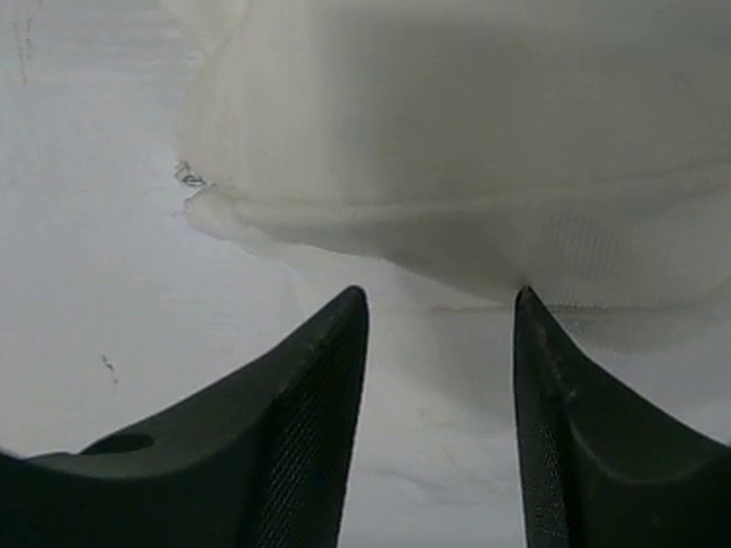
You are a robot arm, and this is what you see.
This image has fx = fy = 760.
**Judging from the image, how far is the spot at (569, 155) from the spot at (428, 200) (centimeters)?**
Straight line: 4.0 cm.

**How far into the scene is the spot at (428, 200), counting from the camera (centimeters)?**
Close to 20.5 cm.

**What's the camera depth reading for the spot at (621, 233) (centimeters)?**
19.7 cm, roughly.

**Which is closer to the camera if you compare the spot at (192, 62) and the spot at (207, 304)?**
That would be the spot at (192, 62).

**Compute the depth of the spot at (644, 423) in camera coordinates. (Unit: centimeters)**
The spot at (644, 423) sits about 8.2 cm away.

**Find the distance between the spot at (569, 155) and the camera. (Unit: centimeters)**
The camera is 19.0 cm from the spot at (569, 155).

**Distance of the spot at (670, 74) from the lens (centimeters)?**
About 17.3 cm from the camera.

